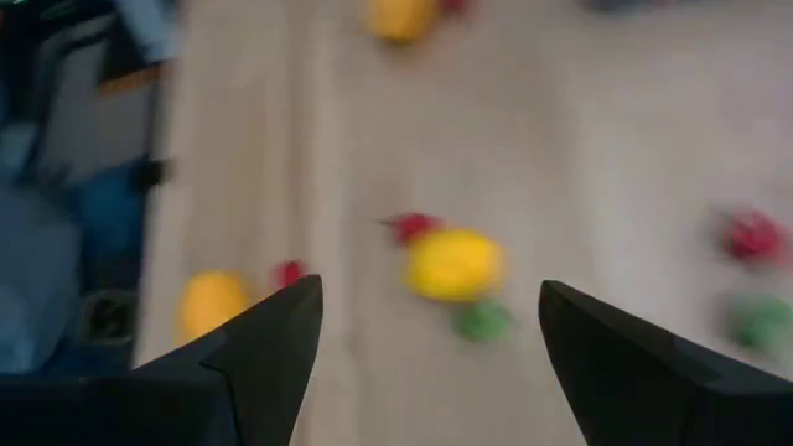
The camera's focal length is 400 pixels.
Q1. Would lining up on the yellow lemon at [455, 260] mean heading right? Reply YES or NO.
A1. YES

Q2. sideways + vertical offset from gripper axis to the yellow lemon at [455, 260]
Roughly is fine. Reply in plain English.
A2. Aligning the claw with the yellow lemon at [455, 260] in the gripper's own frame takes 3cm to the right and 6cm down.

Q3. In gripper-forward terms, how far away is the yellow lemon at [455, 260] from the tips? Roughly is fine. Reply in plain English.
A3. In the gripper's forward direction, the gap from the tips to the yellow lemon at [455, 260] measures 15cm.

